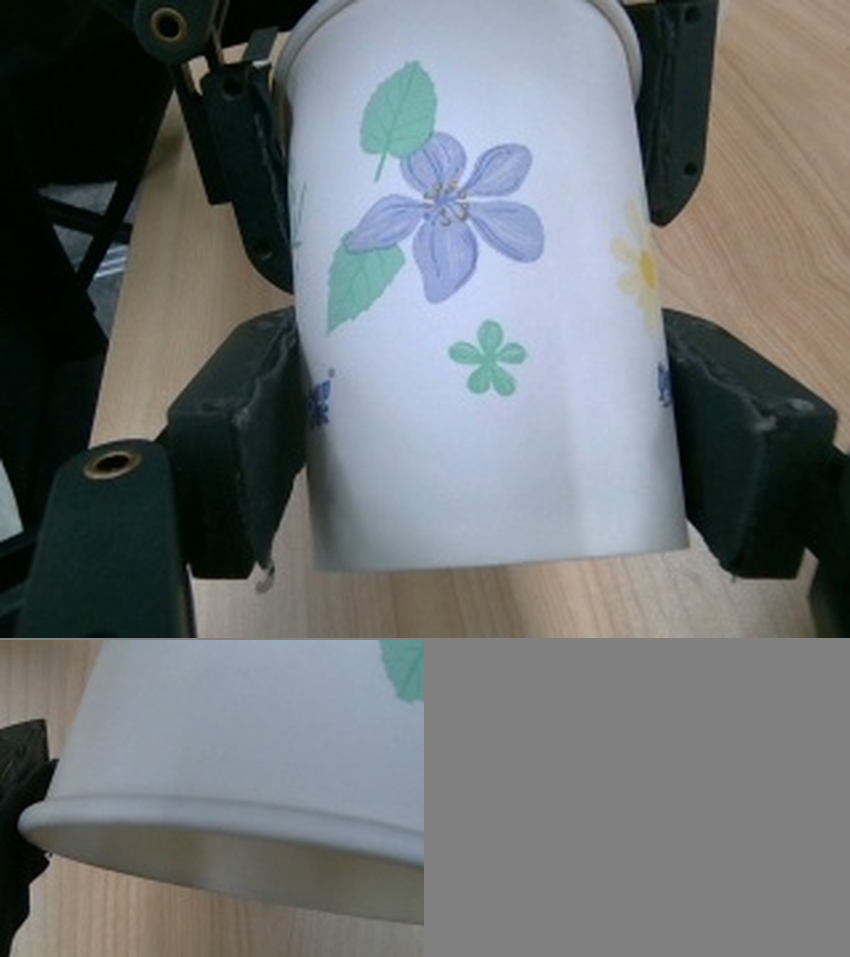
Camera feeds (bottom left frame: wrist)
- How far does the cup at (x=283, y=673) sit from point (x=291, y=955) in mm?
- 180 mm
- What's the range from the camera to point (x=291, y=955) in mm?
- 218 mm
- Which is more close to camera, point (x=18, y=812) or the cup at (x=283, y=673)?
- the cup at (x=283, y=673)
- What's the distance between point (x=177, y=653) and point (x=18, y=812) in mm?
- 38 mm
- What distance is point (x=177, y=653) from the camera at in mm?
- 59 mm
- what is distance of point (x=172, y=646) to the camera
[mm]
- 60 mm
